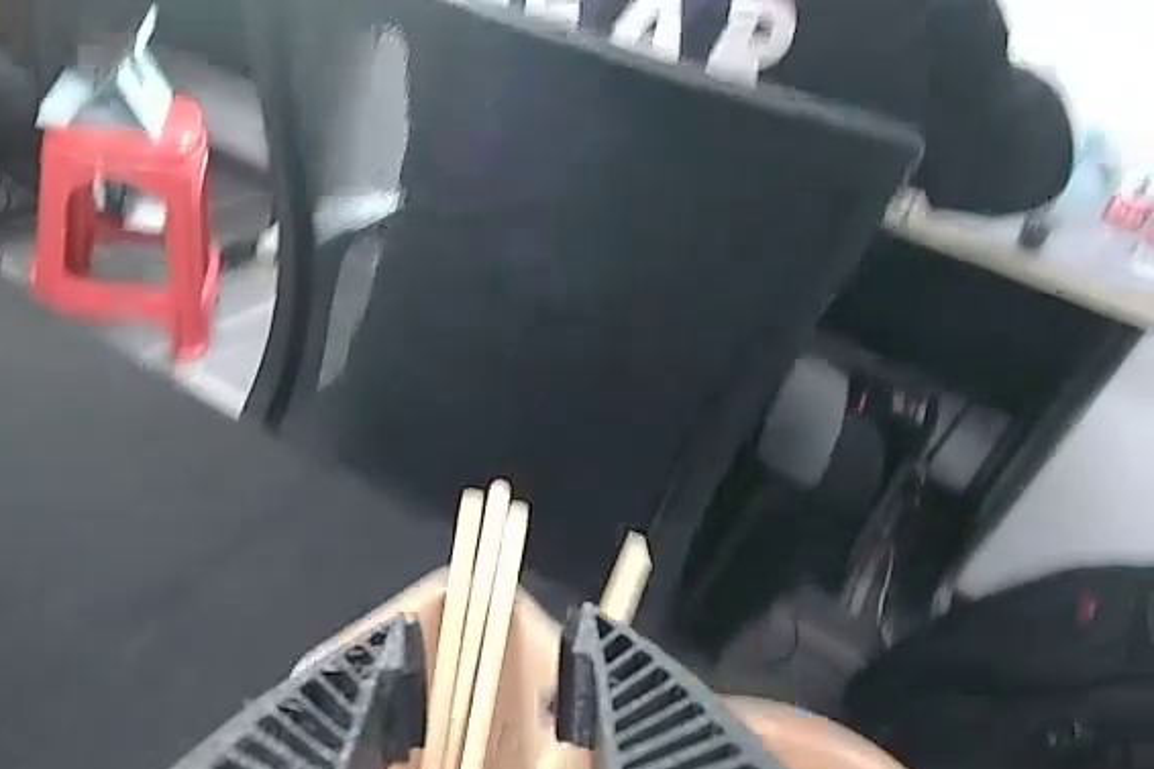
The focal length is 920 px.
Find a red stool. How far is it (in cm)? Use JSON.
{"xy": [164, 168], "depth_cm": 147.8}
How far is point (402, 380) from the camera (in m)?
0.758
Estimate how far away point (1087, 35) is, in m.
1.404
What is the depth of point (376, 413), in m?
0.781
